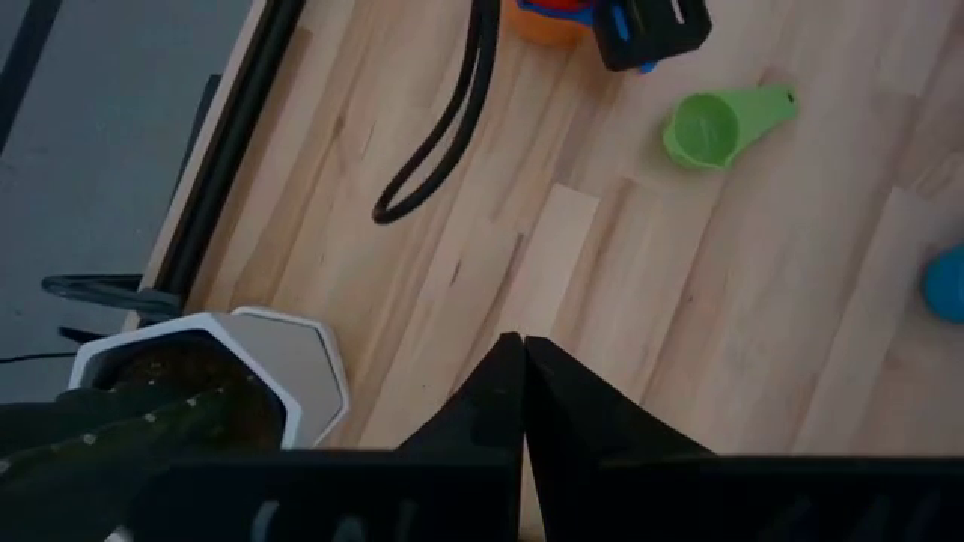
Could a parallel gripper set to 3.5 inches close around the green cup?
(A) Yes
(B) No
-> A
